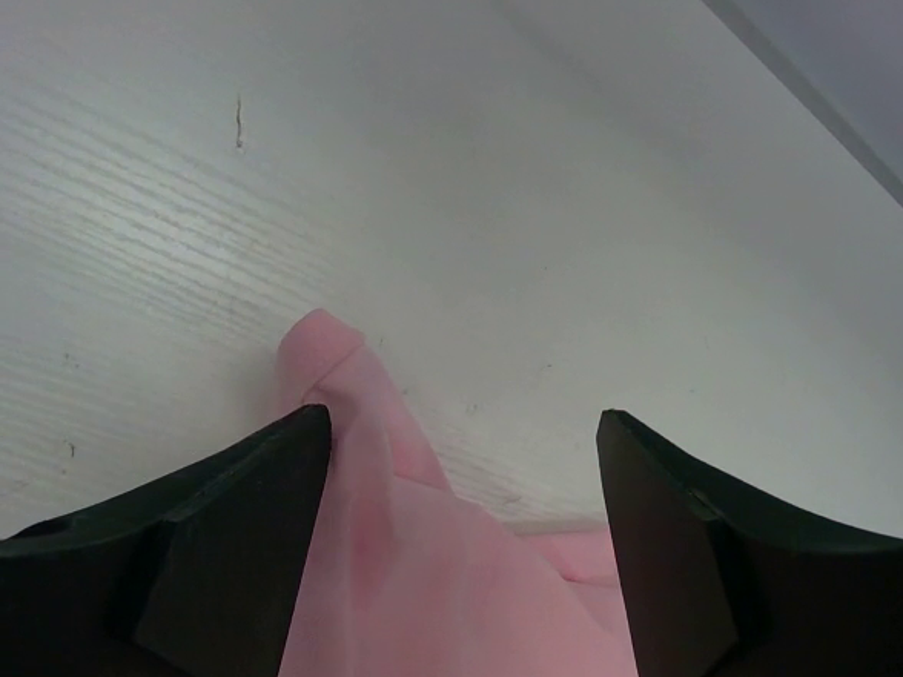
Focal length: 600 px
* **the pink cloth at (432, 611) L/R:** left
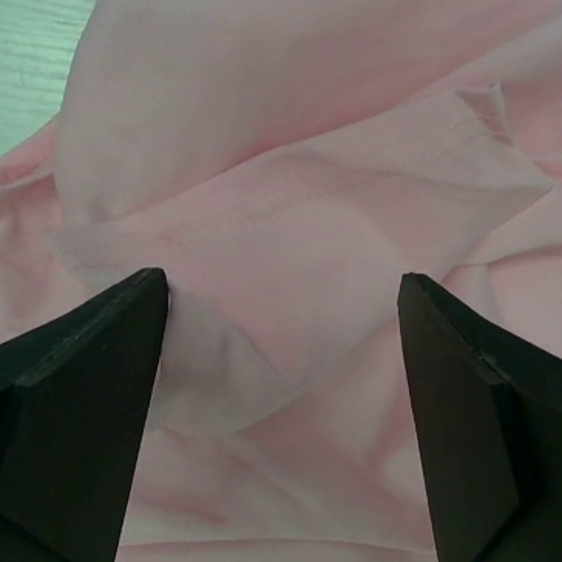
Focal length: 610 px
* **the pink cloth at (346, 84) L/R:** right
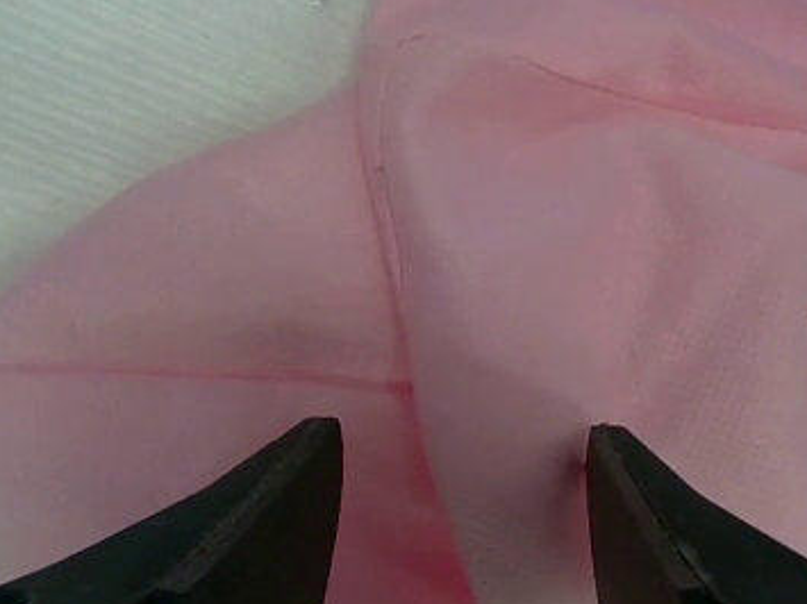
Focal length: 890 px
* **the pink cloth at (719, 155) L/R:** right
